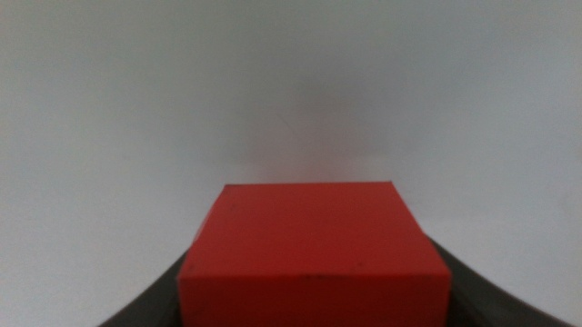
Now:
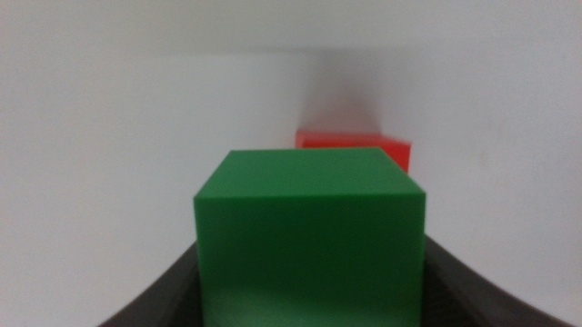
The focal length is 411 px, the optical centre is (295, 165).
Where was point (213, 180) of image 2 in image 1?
moved
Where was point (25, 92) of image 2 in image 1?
out of view
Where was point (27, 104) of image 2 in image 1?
out of view
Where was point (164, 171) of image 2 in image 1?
[72, 208]
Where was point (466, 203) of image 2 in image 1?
[540, 253]
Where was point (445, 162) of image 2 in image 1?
[511, 193]
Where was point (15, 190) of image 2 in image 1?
out of view
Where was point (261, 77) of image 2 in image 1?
[210, 61]
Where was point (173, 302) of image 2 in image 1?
on the gripper
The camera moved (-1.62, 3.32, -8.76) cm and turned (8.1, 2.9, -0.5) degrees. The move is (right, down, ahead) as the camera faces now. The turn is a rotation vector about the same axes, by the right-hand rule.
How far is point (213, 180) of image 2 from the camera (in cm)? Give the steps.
Same point in image 1: it moved, so can't triangulate
Estimated depth ~ 11.5 cm
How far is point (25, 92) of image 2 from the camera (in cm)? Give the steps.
Same point in image 1: out of view, so can't triangulate
Estimated depth ~ 22.6 cm
